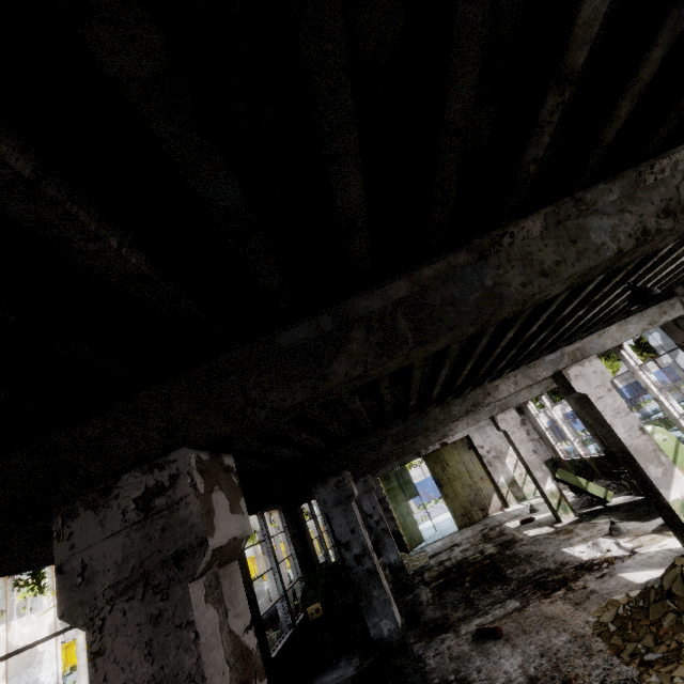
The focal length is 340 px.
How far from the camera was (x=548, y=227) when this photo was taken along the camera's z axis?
2070mm

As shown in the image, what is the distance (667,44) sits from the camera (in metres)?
1.57

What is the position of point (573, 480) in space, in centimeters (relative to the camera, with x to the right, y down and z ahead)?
(787, 471, 1163)

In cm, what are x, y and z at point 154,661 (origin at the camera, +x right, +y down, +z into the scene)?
(-86, 146, 157)

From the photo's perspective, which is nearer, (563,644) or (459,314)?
(459,314)

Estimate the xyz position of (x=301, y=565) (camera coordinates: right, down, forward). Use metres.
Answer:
(-1.41, 7.85, 11.99)

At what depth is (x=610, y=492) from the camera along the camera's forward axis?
1134cm

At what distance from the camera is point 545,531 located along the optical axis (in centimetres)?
1134

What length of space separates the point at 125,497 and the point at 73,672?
4997cm

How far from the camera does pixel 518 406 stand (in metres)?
18.8

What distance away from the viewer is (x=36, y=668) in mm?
21656

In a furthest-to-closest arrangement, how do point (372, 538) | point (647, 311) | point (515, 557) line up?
point (372, 538)
point (515, 557)
point (647, 311)

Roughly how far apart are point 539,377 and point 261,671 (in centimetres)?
754

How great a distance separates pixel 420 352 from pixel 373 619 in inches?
261

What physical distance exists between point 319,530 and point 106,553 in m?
16.1

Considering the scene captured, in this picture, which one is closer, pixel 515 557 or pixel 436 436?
pixel 515 557

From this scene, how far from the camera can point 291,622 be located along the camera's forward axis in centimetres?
953

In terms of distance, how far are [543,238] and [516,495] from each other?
1895 centimetres

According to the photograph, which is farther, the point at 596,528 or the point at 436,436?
the point at 436,436

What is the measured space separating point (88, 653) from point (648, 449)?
8.81 metres

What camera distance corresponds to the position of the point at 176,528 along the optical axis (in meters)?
1.76

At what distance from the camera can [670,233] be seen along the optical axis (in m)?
2.13

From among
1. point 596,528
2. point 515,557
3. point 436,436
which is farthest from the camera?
point 436,436
